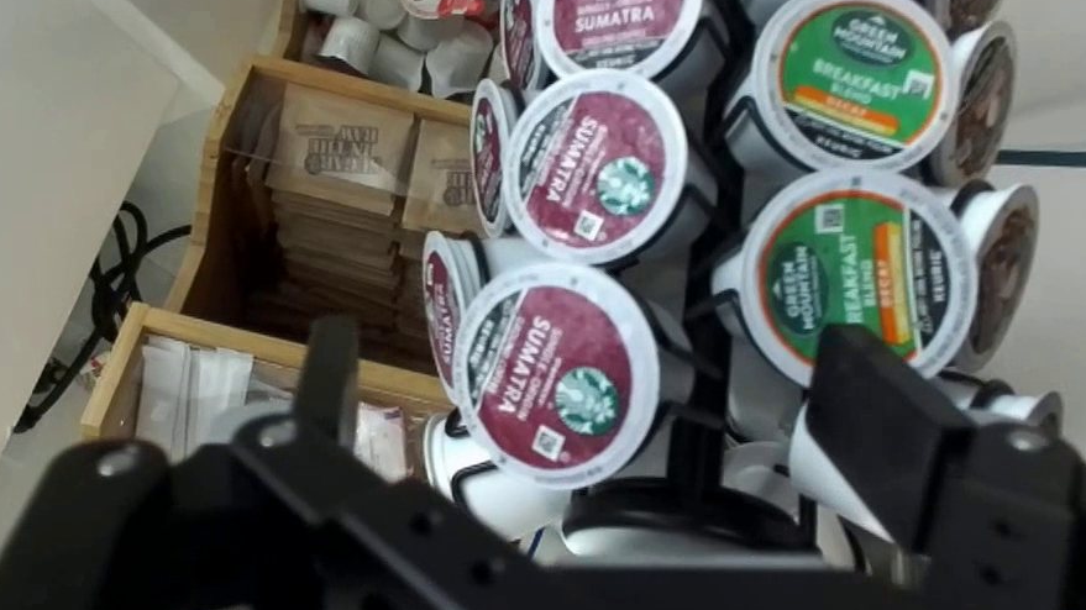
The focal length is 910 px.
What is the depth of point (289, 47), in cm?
49.6
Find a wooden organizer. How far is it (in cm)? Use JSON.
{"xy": [246, 79], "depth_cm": 42.3}
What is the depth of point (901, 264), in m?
0.197
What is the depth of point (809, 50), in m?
0.215
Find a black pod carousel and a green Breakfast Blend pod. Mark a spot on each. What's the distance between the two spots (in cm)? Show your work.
Black pod carousel: at (698, 462), depth ~ 22.9 cm
Green Breakfast Blend pod: at (860, 263), depth ~ 19.8 cm
Difference across the image ~ 5.7 cm
Depth difference = 22.9 - 19.8 = 3.1 cm
Distance = sqrt(difference across the image**2 + depth difference**2) = sqrt(5.7**2 + 3.1**2) = 6.5 cm
